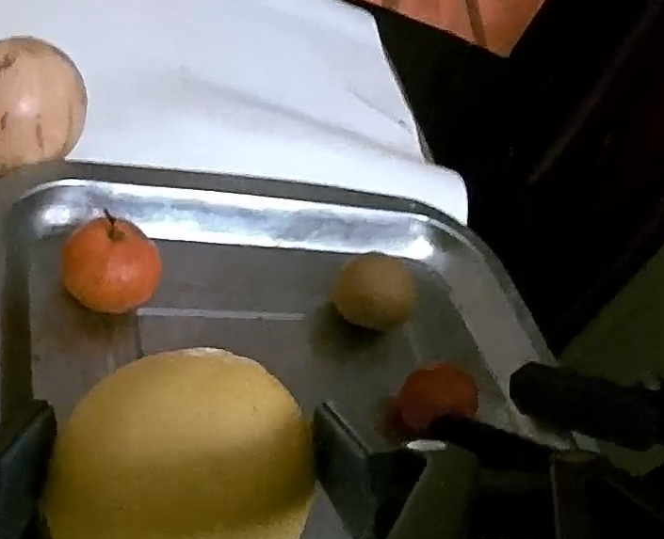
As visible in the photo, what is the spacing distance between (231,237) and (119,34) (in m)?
0.15

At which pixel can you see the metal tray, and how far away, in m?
[254,211], 0.251 m

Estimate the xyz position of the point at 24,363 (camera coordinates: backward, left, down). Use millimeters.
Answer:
(-176, 82, 26)

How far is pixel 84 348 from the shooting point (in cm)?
19.0

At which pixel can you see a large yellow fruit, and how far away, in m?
(179,474), 0.118 m

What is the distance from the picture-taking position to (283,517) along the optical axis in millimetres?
126

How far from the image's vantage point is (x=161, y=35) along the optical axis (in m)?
0.34

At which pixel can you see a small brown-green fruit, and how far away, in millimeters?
(374,291), 235 millimeters

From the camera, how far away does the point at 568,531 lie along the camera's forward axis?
8.1 cm

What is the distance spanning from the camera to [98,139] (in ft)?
0.85

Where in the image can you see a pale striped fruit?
[16, 104]

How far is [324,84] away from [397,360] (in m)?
0.20

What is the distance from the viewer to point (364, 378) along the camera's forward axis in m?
0.23

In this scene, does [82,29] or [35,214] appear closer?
[35,214]

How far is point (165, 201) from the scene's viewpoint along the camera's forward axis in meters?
0.23

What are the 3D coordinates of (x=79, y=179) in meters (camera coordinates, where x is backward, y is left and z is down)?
(-0.219, 0.083, -0.030)

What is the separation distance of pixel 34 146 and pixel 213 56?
161mm

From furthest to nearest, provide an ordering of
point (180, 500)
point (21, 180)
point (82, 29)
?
point (82, 29), point (21, 180), point (180, 500)

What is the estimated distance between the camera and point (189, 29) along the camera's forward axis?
36.1cm

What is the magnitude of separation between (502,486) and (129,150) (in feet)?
0.68

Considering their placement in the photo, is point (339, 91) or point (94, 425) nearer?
point (94, 425)
